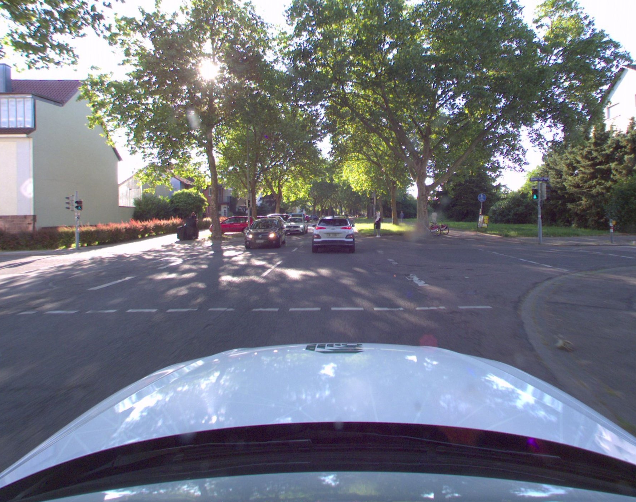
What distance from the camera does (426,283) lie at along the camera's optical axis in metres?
7.80

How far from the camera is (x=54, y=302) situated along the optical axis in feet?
23.1

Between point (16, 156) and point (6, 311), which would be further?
point (16, 156)

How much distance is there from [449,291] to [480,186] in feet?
172

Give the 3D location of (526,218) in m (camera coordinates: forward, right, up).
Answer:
(39.11, 24.17, 3.76)

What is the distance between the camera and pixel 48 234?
2016 cm

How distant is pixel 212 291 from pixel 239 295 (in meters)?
0.82

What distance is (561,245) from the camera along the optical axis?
55.5 feet

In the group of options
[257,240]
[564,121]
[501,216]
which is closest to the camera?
[257,240]

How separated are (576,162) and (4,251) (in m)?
42.3

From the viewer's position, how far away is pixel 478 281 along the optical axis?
8030 mm

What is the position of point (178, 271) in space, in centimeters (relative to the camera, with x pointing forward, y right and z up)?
(1028, -401, -55)

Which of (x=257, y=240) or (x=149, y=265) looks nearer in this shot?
(x=149, y=265)

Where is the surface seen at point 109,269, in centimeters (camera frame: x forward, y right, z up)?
(1158, -671, -54)

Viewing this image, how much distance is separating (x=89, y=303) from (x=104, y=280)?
3082mm

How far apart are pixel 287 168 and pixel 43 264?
30.1m

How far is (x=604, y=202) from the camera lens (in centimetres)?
2484

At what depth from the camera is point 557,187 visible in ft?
100

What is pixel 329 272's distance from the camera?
9.61 metres

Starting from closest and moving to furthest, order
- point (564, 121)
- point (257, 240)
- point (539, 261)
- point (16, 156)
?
point (539, 261) → point (257, 240) → point (564, 121) → point (16, 156)

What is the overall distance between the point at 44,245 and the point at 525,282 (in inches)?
928

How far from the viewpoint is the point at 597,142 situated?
2631 cm

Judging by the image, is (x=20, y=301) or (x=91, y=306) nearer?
(x=91, y=306)
